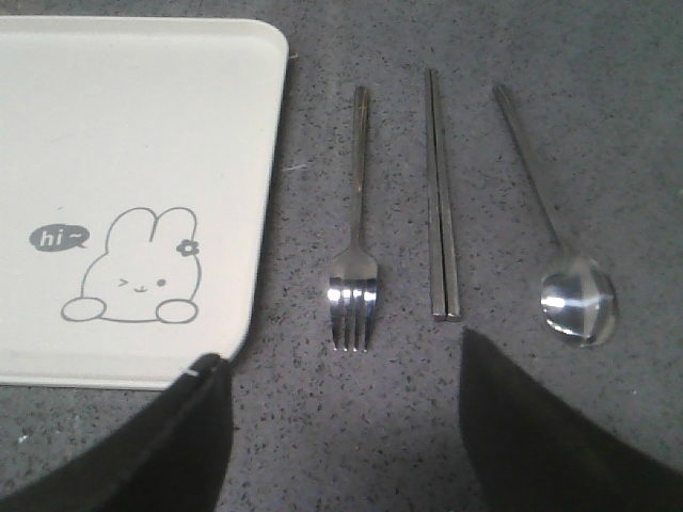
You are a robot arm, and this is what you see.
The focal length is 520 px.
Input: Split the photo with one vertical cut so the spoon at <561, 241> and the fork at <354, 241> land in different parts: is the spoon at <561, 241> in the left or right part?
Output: Right
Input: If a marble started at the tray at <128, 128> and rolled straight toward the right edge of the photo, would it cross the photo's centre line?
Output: Yes
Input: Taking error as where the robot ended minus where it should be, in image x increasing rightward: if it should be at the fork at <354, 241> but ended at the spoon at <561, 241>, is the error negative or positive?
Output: Positive
